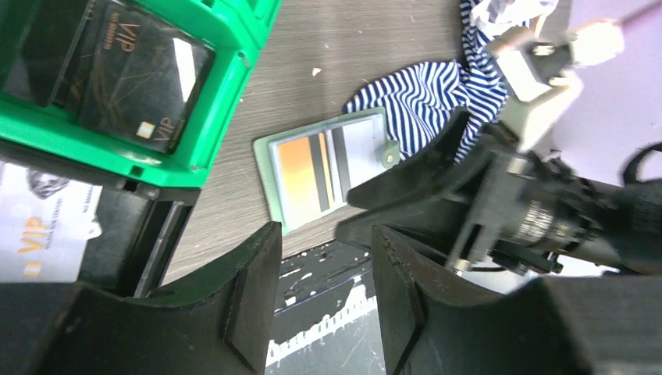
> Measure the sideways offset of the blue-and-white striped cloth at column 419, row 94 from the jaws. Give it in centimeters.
Right: 10.8 cm.
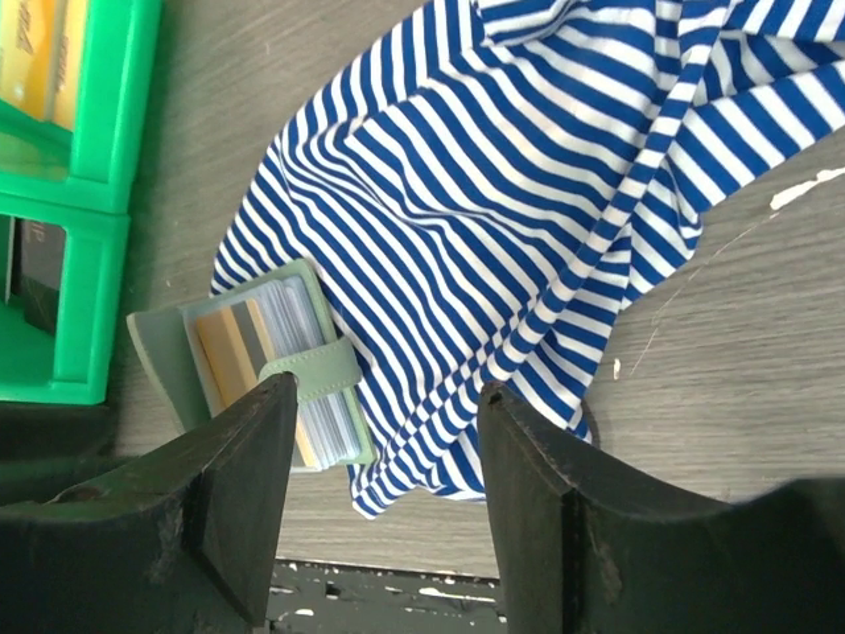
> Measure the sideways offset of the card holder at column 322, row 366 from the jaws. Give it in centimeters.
Left: 3.0 cm.
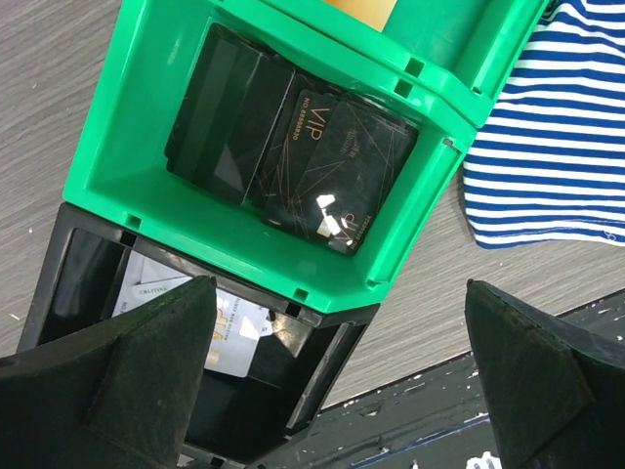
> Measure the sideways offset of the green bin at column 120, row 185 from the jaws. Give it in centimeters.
Left: 11.4 cm.
